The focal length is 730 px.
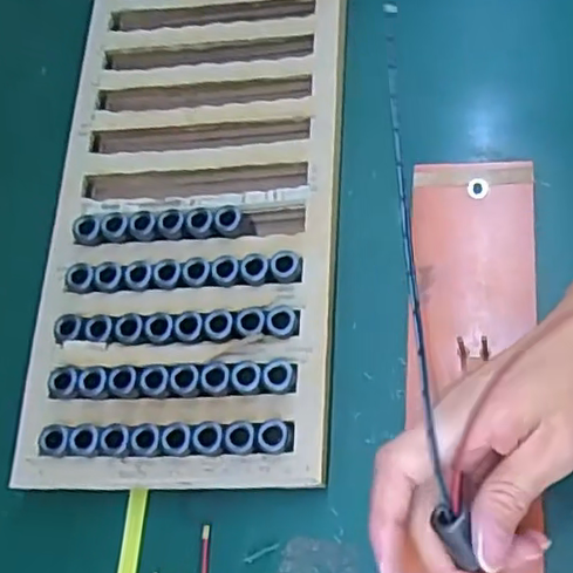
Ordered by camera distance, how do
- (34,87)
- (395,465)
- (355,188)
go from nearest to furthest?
(395,465) < (355,188) < (34,87)

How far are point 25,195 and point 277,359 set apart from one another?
253 millimetres

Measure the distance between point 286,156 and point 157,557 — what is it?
0.239 m

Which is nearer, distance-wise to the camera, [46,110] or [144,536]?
[144,536]

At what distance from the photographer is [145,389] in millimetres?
418

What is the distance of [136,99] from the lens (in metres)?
0.497

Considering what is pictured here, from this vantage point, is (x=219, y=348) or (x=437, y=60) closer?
(x=219, y=348)

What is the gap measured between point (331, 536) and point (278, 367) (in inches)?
3.72

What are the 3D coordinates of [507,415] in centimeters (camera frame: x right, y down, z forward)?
(9.4, 5.5, 30.0)

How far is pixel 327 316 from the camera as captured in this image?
0.416 m

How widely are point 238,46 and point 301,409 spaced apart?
0.242 meters

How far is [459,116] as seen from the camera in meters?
0.452

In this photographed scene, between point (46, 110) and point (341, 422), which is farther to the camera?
point (46, 110)

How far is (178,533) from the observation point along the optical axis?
416 millimetres

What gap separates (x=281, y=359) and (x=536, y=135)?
0.691ft

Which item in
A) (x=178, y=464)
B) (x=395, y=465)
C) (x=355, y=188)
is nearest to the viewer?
(x=395, y=465)

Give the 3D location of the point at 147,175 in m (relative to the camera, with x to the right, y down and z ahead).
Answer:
(-0.085, -0.070, 0.476)

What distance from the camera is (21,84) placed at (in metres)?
0.553

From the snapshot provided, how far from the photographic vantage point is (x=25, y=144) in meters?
0.555

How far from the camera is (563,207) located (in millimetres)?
414

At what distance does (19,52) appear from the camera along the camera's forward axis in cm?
54.7

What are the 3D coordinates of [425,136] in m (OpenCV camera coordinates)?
(0.088, -0.094, 0.447)

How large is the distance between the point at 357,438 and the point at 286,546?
0.068 metres
